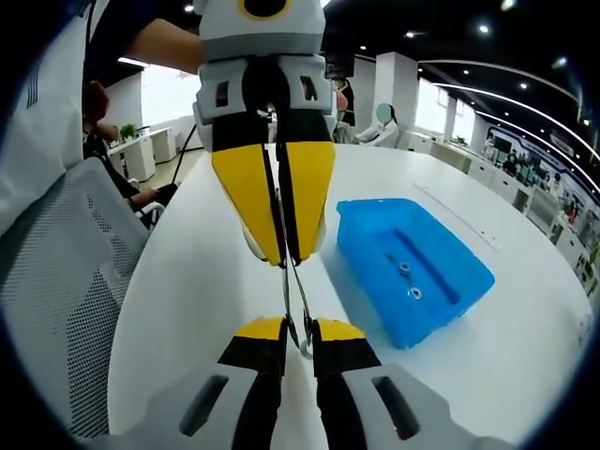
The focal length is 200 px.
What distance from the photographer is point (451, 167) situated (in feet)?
2.54

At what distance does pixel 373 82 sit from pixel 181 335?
5.28 metres

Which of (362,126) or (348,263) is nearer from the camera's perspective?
(348,263)

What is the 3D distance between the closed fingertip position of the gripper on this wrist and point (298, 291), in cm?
5.8

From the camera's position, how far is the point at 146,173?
243.1cm

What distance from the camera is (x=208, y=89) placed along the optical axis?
8.0 centimetres

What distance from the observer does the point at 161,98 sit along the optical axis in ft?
9.42

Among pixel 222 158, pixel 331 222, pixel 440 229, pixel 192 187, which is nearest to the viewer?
pixel 222 158

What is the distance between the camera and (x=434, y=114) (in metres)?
3.73

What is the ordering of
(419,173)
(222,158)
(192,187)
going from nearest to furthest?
(222,158) < (192,187) < (419,173)

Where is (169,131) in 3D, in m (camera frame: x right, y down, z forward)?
(-2.715, -2.011, 3.038)

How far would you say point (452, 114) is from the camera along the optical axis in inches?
147.07

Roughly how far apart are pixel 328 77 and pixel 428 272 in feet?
6.91

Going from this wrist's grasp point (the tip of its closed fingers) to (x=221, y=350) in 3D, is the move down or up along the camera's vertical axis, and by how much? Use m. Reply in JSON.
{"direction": "down", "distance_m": 0.033}

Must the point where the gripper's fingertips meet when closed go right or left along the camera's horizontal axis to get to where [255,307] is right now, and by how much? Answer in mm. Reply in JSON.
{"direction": "left", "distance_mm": 45}

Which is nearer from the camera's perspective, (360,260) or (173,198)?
(360,260)

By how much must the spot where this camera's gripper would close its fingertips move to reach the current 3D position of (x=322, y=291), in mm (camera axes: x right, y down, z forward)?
(17, -3, 59)

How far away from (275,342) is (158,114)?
5125 mm

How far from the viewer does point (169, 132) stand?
9.945 ft

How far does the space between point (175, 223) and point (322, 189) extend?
27.6 centimetres

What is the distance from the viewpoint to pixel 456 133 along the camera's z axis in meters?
3.98

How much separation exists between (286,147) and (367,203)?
17.7 centimetres

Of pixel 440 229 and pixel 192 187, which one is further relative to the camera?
pixel 192 187

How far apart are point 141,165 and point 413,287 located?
11.854ft

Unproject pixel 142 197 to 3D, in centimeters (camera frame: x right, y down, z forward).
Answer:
(-66.2, -13.4, 61.9)

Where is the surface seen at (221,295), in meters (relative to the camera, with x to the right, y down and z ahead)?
(-0.076, 0.063, 0.171)

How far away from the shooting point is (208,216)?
28.4cm
